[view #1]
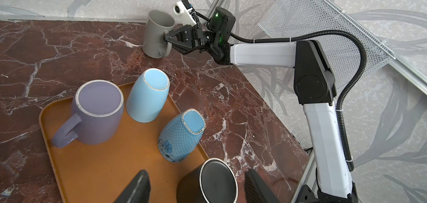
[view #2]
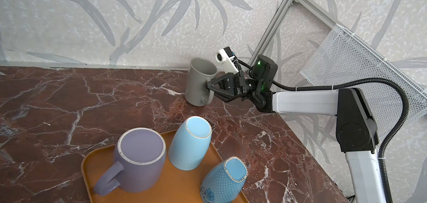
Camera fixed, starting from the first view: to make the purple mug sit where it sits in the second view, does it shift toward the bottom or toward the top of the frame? Toward the bottom
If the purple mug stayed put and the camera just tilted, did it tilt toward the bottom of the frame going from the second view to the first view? Yes
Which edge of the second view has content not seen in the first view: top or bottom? Top
